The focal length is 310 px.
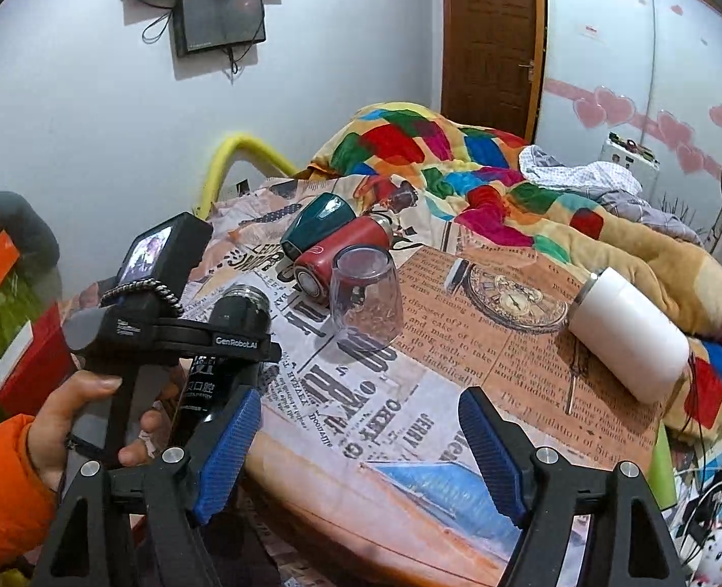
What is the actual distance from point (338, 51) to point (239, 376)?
191.3 centimetres

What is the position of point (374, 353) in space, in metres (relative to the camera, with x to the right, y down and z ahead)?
(0.013, 0.057, 0.297)

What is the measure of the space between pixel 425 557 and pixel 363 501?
0.216 ft

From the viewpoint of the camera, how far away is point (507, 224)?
24.31 inches

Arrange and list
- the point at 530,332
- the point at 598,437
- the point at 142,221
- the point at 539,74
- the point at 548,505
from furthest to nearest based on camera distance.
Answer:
1. the point at 539,74
2. the point at 142,221
3. the point at 530,332
4. the point at 598,437
5. the point at 548,505

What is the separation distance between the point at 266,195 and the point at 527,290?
0.654 m

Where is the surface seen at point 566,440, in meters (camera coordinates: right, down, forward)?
(0.182, 0.125, 0.210)

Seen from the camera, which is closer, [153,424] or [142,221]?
[153,424]

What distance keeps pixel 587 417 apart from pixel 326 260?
30.6 cm

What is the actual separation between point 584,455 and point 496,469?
0.211 metres

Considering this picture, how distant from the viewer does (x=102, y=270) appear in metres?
0.941

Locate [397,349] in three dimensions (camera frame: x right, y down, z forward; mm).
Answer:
(36, 54, 299)

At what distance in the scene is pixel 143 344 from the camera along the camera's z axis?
0.129 metres

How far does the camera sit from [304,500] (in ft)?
0.660

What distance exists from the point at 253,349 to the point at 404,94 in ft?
8.371

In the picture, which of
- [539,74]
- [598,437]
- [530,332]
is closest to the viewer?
[598,437]

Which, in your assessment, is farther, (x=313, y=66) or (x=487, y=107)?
(x=487, y=107)

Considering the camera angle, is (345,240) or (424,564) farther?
(345,240)

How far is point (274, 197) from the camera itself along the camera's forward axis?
76.1cm

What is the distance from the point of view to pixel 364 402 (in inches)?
10.28

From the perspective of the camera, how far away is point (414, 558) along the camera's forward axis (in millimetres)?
162

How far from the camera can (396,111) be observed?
86.8 cm

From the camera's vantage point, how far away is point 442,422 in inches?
9.49
